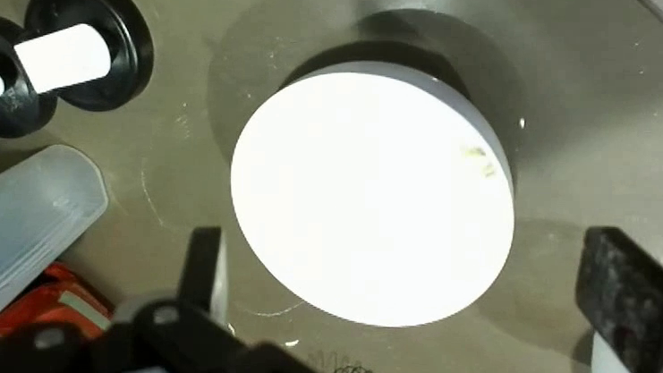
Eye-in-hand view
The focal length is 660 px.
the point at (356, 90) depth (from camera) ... 35 centimeters
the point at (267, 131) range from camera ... 37 centimeters
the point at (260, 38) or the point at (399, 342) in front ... the point at (260, 38)
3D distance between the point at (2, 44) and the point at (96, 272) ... 22 centimeters
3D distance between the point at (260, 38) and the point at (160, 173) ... 14 centimeters
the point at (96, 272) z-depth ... 58 centimeters
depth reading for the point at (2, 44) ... 46 centimeters
